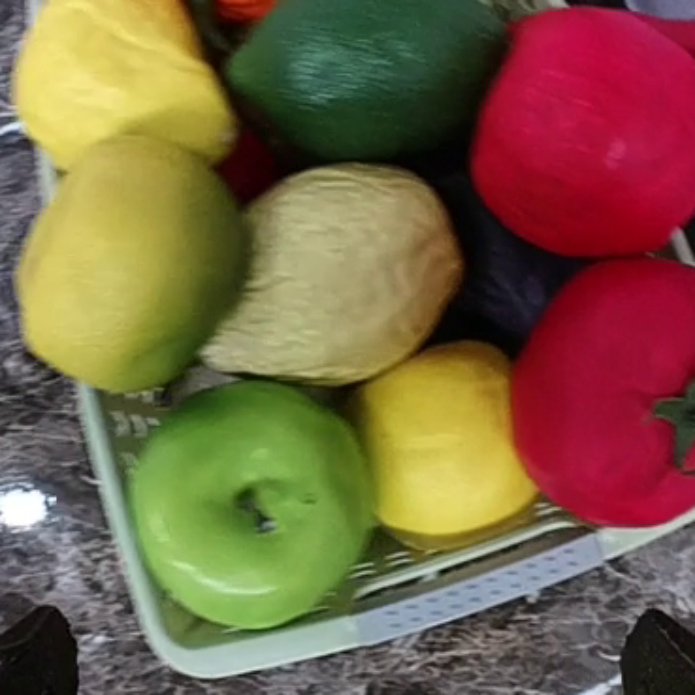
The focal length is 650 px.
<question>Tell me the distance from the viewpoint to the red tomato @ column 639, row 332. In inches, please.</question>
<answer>5.9</answer>
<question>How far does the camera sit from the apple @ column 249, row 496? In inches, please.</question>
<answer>6.8</answer>
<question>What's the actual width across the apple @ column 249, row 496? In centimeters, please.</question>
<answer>6.9</answer>
